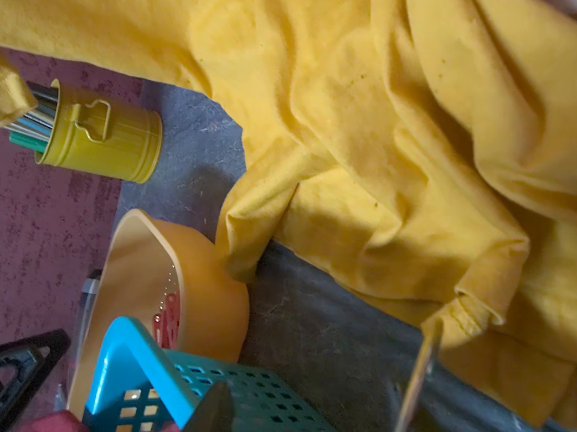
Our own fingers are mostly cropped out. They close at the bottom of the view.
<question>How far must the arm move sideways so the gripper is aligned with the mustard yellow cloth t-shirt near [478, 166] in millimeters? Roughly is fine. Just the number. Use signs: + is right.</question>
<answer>67</answer>
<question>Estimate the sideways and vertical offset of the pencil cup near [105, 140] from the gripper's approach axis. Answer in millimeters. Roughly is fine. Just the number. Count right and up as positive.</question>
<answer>[-228, -52]</answer>
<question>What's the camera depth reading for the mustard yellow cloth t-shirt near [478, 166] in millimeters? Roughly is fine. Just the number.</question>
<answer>146</answer>
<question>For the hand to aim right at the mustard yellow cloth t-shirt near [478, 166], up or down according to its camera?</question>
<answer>up</answer>
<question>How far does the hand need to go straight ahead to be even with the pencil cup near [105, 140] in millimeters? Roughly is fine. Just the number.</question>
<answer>339</answer>
